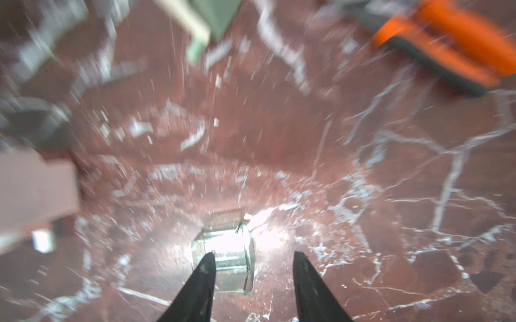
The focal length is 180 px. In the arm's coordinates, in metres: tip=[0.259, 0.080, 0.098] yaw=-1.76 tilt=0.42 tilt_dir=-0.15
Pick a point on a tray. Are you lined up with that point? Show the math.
Tray: at (223, 251)
Going straight down, the gripper lands at: (256, 204)
Offset right in the image ≈ -0.035 m
Offset up in the image ≈ -0.051 m
Image right, in the arm's axes = (cos(yaw), sin(yaw)) = (cos(-1.76), sin(-1.76)) = (-0.188, -0.982)
Image up, in the arm's axes = (-sin(yaw), cos(yaw)) = (0.982, -0.188)
Move = offset right * image right + offset up * image up = -0.035 * (-0.188, -0.982) + (-0.051) * (0.982, -0.188) = (-0.044, 0.044) m
New position = tip + move = (0.259, 0.080) + (-0.044, 0.044) = (0.215, 0.124) m
Length of the move = sqrt((-0.044)^2 + 0.044^2) = 0.062 m
Lined up (within 0.02 m)? 0.062 >= 0.02, so no
